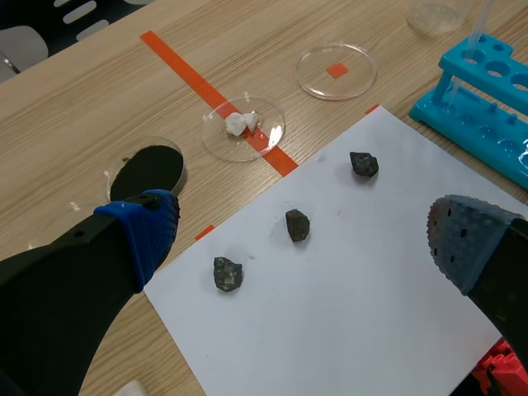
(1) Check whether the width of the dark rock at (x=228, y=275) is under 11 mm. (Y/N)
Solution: N.
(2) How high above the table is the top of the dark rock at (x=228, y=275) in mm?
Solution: 21 mm.
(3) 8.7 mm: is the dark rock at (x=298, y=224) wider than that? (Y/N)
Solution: Y.
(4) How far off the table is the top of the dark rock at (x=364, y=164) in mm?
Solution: 18 mm.
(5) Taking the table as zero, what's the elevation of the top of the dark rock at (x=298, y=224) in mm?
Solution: 19 mm.
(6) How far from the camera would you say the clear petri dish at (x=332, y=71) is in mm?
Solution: 377 mm.
